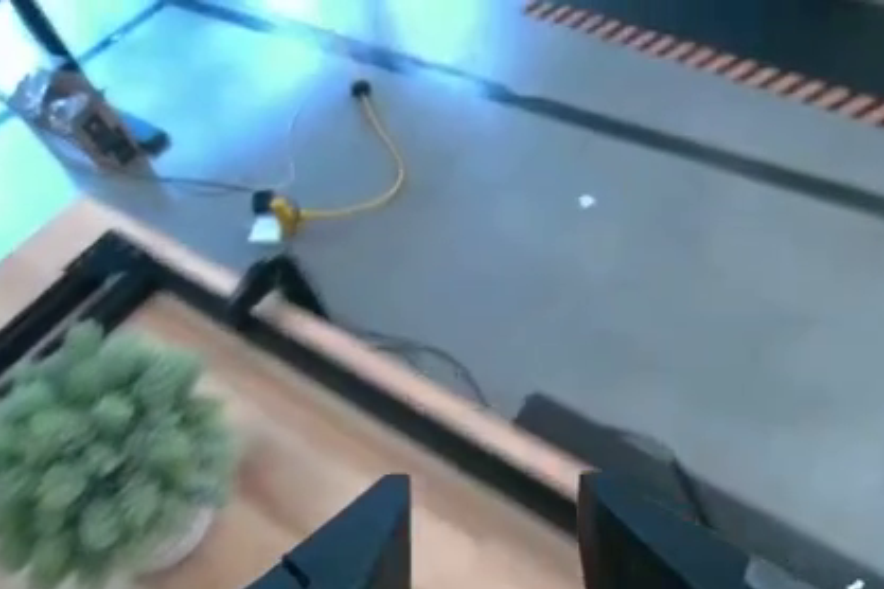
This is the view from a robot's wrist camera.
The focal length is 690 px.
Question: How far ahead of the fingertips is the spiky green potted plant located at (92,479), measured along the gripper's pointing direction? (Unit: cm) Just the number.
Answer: 22.3

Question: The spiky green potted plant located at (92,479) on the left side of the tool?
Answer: Yes

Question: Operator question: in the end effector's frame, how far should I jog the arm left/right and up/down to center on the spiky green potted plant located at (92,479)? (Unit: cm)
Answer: left 19.2, then down 11.8

